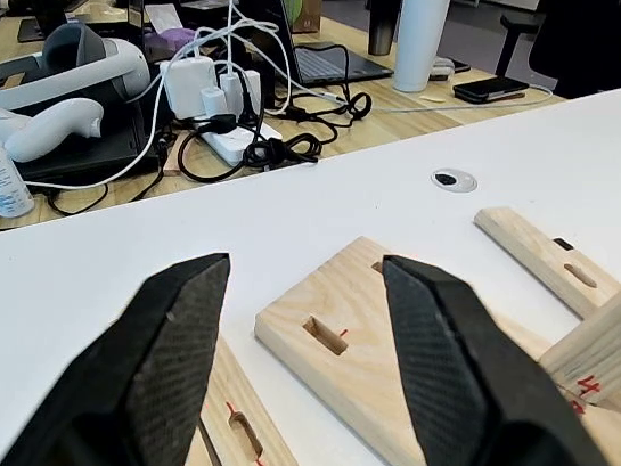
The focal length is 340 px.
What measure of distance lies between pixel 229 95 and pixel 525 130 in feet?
1.622

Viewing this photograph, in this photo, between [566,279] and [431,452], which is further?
[566,279]

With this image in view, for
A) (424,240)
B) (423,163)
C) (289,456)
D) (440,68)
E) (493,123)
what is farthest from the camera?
(440,68)

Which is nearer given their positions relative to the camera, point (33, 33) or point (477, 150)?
point (477, 150)

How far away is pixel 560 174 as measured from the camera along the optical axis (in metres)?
0.490

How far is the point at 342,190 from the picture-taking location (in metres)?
0.443

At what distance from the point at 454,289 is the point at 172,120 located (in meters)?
0.621

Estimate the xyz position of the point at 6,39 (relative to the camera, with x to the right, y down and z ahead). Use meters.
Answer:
(-0.926, -0.589, 1.059)

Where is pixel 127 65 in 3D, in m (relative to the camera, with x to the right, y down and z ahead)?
(-0.277, -0.252, 0.537)

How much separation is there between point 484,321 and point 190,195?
0.405m

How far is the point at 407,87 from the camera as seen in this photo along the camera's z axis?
76.6cm

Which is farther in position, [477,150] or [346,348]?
[477,150]

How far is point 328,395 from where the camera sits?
0.217m

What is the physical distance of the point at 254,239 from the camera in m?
0.364

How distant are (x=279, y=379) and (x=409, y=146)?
0.429m

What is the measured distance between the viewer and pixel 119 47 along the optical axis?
546 millimetres

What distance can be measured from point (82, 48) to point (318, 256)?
0.455m

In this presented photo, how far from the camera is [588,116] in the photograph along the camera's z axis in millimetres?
660

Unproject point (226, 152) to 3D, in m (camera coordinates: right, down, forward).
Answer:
(-0.117, -0.112, 0.487)

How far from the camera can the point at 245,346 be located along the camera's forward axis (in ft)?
0.850

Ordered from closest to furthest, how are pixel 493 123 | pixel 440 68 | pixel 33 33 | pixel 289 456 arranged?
pixel 289 456, pixel 493 123, pixel 440 68, pixel 33 33

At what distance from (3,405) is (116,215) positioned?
211mm

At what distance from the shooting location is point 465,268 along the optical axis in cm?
34.0
